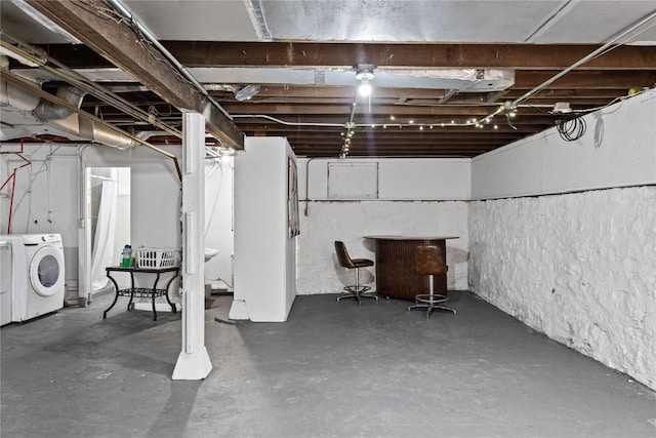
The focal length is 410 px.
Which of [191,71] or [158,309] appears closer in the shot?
[191,71]

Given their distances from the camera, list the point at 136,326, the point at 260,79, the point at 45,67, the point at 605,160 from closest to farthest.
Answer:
the point at 45,67 < the point at 260,79 < the point at 605,160 < the point at 136,326

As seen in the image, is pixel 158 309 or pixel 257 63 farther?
pixel 158 309

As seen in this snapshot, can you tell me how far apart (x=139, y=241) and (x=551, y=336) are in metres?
5.01

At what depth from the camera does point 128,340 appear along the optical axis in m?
4.03

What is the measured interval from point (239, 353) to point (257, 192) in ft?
6.08

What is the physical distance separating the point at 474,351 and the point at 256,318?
7.76ft

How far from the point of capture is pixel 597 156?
3479 millimetres

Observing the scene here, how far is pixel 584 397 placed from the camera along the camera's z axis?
2.74 m

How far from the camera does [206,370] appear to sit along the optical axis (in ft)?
10.3

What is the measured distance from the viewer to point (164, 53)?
7.60 ft

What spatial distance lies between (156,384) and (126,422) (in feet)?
1.84

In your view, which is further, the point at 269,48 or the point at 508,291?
the point at 508,291

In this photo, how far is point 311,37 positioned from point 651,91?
2514mm

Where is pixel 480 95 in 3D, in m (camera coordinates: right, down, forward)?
(1.27, -1.02, 3.41)

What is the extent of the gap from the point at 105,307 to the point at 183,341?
308 cm

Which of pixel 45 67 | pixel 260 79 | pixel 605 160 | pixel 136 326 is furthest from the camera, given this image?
pixel 136 326

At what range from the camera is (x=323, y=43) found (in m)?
2.50

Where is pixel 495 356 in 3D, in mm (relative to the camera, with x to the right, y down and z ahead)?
(1449, 1187, 3539)

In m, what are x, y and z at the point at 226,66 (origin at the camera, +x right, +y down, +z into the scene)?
(-0.63, -0.94, 2.53)

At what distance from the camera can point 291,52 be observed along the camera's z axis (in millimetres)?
2490

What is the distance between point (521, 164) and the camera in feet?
16.0

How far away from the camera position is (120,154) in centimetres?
563
